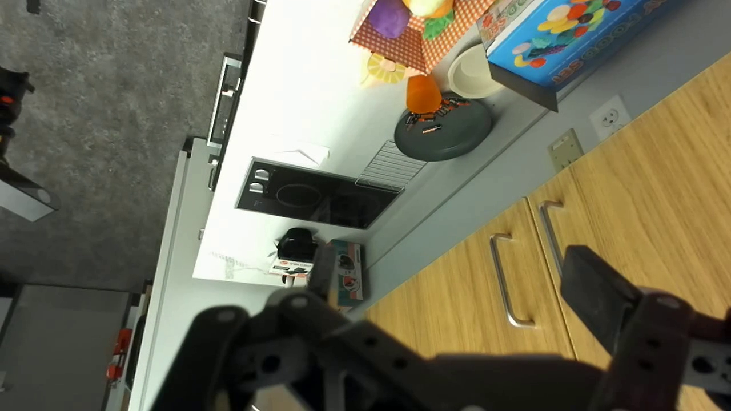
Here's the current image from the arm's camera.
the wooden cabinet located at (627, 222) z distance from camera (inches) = 14.9
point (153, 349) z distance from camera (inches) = 67.9
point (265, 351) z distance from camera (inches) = 4.4
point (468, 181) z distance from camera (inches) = 45.7
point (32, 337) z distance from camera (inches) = 152.8
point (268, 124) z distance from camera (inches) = 44.1
